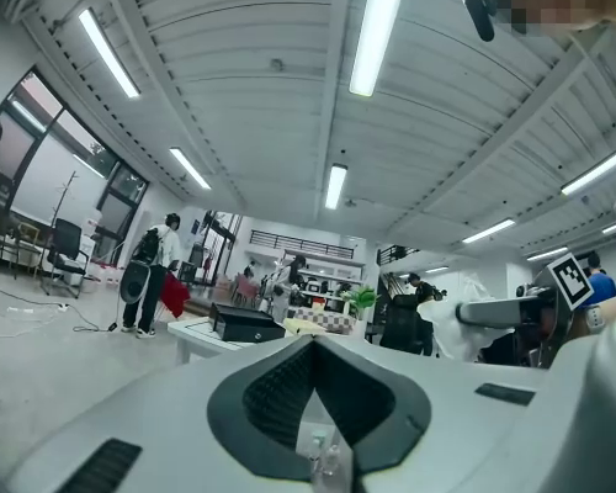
Farther one, point x=419, y=244 or point x=206, y=134?
point x=419, y=244

Roughly how far is point x=426, y=203 from point x=425, y=78 in the actual scene, in m? Digits only.
2.18

the camera and point x=333, y=175 more than 6 metres apart? Answer yes or no.
no

Camera distance of point x=281, y=181, in m? Digits only.
3.52

How far does point x=425, y=78 lie from the point of view of this shot, in m? Digits only.
1.16

point x=391, y=222 or point x=426, y=203 nearer to camera
point x=426, y=203

Compute the norm of the vector from point x=333, y=175 to point x=206, y=134. Use m. Digits only.
2.12

